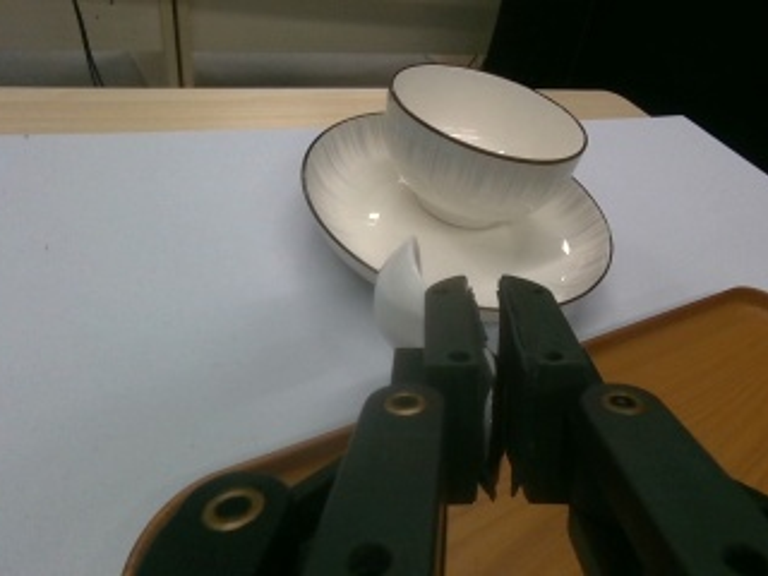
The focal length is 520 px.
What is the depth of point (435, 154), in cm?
24.9
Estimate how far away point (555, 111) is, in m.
0.32
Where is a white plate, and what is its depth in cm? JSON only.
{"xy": [548, 248], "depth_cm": 31.2}
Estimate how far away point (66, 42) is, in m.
1.16
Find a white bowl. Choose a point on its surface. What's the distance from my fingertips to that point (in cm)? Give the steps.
Where the fingertips would meet: at (479, 322), depth ≈ 11.4 cm
White bowl: at (517, 130), depth ≈ 32.6 cm
Forward = object depth − fingertip depth = 32.6 − 11.4 = 21.2 cm
Right of the fingertips ≈ 4.2 cm
Down from the fingertips ≈ -10.6 cm
Total distance = √(forward² + right² + down²) = √(21.2² + 4.2² + (-10.6)²) = 24.1 cm
